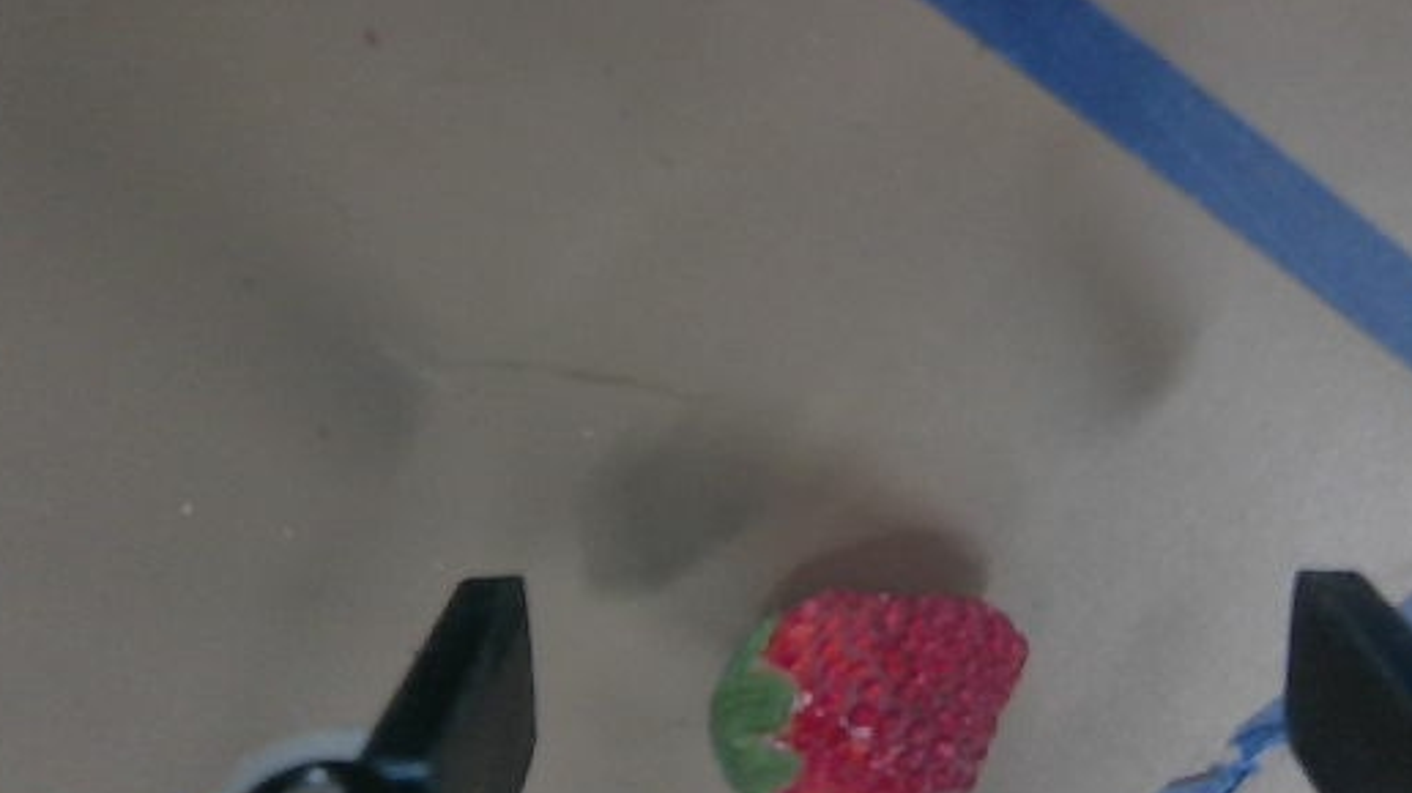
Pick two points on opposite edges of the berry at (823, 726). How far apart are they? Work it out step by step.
Actual span: about 3.4 cm
Opposite edges: (712, 726), (997, 726)
Span in the image = 997 - 712 = 285 px
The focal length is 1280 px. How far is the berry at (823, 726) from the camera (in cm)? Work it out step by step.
Distance from the camera = focal length * actual span / span in the image = 1280 * 3.4 / 285 = 15.3 cm
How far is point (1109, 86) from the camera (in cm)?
13.1
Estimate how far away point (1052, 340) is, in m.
0.146
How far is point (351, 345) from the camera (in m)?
0.143
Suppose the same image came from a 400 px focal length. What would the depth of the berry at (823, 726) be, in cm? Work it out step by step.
Distance from the camera = focal length * actual span / span in the image = 400 * 3.4 / 285 = 4.8 cm
